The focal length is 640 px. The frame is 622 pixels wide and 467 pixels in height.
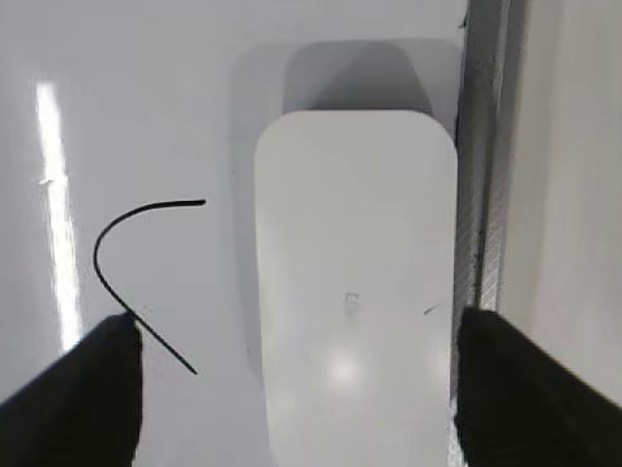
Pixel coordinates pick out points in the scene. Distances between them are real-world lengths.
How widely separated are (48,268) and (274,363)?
0.103 meters

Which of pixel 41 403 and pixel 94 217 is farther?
pixel 94 217

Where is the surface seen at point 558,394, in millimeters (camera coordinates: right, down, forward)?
(33, 21, 86)

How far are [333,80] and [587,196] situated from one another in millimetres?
90

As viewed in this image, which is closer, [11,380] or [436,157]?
[436,157]

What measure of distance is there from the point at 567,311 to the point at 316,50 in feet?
0.403

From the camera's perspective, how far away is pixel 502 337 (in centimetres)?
10.3

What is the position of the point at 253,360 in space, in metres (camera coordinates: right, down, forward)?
(-0.022, 0.049, 0.249)

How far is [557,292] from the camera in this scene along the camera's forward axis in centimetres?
22.1

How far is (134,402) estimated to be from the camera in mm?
114

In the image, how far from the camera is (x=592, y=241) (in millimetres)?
213

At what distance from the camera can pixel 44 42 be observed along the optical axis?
0.737 ft

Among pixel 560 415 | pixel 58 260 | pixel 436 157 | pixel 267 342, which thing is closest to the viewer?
pixel 560 415

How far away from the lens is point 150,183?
9.21 inches

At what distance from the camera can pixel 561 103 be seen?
0.661ft

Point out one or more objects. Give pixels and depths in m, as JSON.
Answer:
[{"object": "frame rail", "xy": [484, 191], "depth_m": 0.210}]

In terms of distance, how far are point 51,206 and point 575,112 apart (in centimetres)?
18.9

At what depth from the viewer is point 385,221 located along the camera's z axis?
196 millimetres
